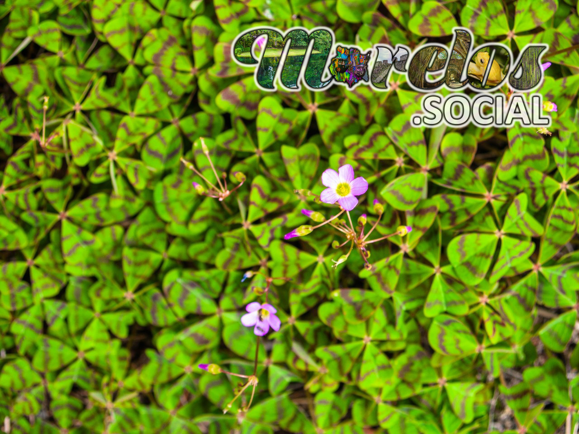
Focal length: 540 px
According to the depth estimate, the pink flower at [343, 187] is 20.9 cm from the camera.
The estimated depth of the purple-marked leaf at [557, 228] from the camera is 23.9 cm.
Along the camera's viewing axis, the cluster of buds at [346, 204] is 20.2 cm out.
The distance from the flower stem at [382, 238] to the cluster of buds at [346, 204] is 3.7 cm.
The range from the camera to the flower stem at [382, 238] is 23.1 cm.
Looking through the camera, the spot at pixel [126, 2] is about 24.8 cm away.
